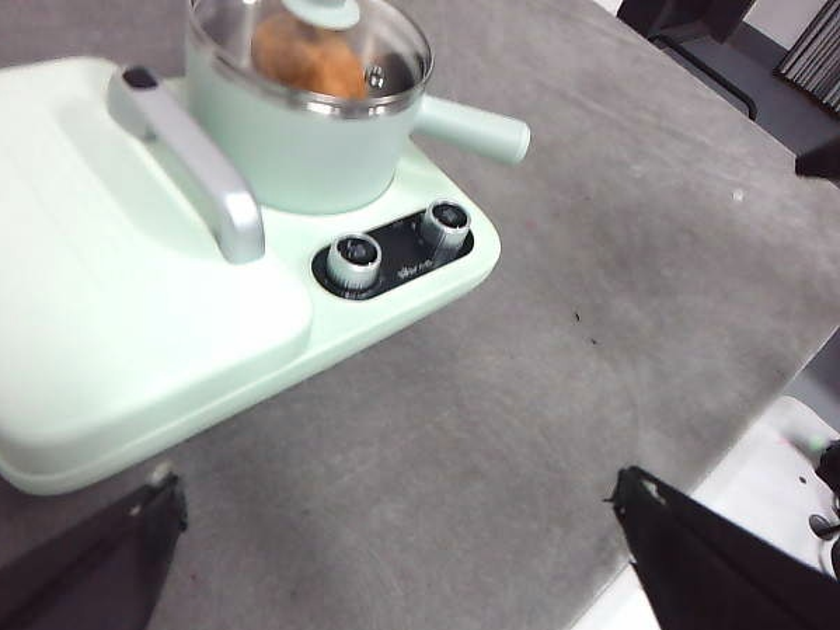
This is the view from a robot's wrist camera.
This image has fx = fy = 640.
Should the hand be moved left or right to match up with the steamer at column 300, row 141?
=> Left, that's it.
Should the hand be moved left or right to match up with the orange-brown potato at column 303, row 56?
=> Left, that's it.
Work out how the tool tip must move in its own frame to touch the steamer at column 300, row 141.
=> It's 6.1 cm to the left, 4.8 cm up and 29.1 cm forward.
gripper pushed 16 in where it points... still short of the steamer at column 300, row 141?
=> No
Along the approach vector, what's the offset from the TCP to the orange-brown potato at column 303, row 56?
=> Close to 31.9 cm.
